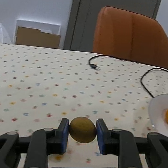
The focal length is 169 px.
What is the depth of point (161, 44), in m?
0.74
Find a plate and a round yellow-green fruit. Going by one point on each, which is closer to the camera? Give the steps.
Plate: at (157, 110), depth ≈ 29.7 cm
Round yellow-green fruit: at (82, 129), depth ≈ 13.1 cm
Depths: 13.1 < 29.7
Closer: round yellow-green fruit
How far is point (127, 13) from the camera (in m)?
0.69
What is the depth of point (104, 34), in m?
0.58
